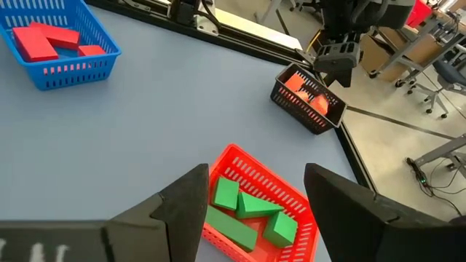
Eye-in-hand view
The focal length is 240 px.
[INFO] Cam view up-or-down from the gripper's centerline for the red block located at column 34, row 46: Up
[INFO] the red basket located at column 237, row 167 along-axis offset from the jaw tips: 18.6 cm
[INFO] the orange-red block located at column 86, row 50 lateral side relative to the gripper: Left
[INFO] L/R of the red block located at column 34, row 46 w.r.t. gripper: Left
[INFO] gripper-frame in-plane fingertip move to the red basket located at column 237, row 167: Left by 0.6 cm, then down by 10.0 cm
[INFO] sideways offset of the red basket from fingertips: Left by 0.6 cm
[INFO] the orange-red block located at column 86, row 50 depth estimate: 33.1 cm
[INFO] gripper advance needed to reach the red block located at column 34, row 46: 21.7 cm
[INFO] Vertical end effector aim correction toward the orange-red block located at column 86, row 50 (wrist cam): Up
